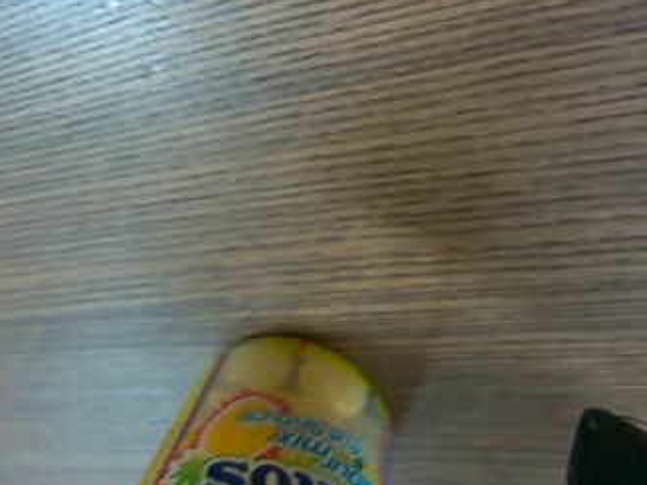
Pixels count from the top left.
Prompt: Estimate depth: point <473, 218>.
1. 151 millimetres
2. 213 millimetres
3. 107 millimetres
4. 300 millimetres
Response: 1.

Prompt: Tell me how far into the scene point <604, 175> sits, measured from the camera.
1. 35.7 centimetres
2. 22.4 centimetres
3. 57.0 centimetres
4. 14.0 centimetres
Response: 4.

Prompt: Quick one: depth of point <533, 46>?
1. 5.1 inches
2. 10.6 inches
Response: 1.

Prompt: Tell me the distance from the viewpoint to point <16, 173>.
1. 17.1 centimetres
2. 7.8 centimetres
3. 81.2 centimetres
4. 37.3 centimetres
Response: 1.

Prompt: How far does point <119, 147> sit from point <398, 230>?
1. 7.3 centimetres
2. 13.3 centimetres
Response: 1.

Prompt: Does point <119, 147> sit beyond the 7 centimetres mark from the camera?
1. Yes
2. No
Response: 1.

